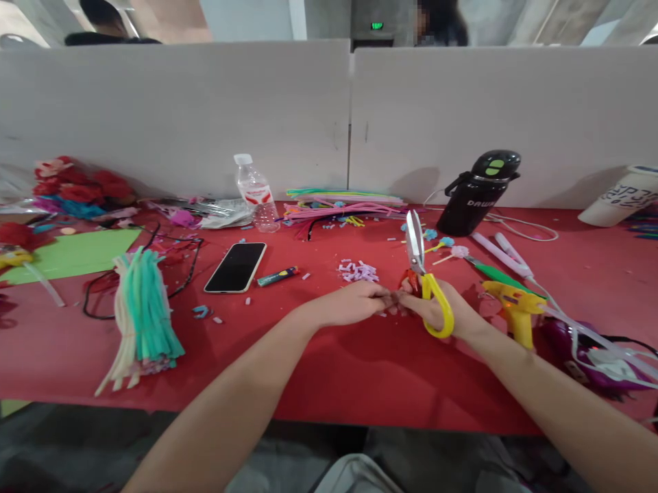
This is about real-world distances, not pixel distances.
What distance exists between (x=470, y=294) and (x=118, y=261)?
0.659 m

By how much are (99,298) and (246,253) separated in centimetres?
26.1

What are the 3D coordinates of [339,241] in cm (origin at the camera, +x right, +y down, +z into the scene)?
(2.5, -1.6, 49.9)

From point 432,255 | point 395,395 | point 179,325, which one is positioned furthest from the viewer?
point 432,255

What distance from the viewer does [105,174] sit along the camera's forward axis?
2.018 ft

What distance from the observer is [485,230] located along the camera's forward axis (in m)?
0.517

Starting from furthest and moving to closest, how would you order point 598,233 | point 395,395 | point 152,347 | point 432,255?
1. point 598,233
2. point 432,255
3. point 152,347
4. point 395,395

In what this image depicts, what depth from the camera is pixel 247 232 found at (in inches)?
21.72

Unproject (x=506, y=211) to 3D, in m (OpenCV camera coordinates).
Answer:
(0.523, -0.138, 0.599)

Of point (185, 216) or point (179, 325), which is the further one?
point (185, 216)

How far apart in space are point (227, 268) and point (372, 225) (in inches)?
14.21

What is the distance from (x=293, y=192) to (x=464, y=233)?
1.492 ft

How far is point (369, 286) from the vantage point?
0.278m

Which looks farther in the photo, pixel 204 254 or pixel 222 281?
pixel 204 254

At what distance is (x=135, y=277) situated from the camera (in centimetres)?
37.6

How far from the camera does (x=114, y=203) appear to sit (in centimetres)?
65.4

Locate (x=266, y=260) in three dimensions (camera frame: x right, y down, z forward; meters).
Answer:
(-0.130, 0.040, 0.454)

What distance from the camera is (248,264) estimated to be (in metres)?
0.439

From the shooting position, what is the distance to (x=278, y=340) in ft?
0.766

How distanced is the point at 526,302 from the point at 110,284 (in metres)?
0.694

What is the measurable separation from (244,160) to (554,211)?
2.777 ft

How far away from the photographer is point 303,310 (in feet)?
0.816

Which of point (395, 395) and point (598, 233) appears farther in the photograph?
point (598, 233)
